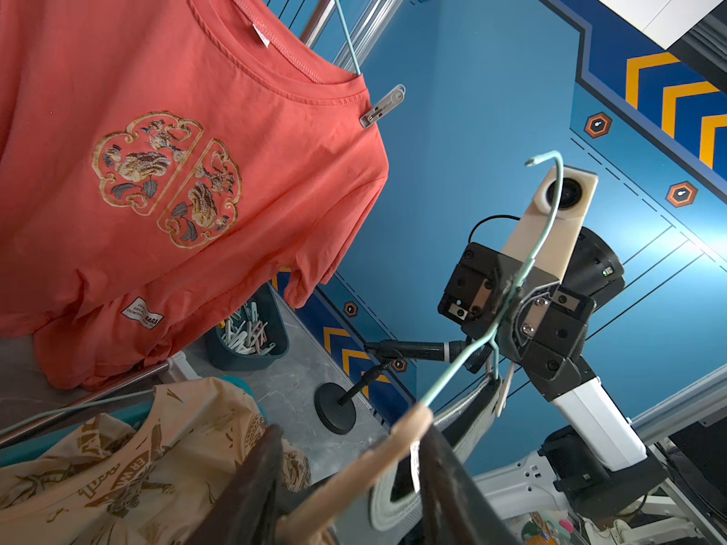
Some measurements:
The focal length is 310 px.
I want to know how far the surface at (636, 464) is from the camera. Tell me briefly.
38.5 cm or so.
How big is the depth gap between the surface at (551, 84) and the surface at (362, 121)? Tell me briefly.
Around 29.6 cm deeper.
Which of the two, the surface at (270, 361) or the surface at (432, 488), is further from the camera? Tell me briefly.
I'd go with the surface at (270, 361).
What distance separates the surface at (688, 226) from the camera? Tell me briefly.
The camera is 60.7 cm from the surface at (688, 226).
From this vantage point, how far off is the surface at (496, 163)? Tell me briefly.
70.1 cm from the camera.
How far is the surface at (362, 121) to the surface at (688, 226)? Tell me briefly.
Estimated: 68.5 cm.
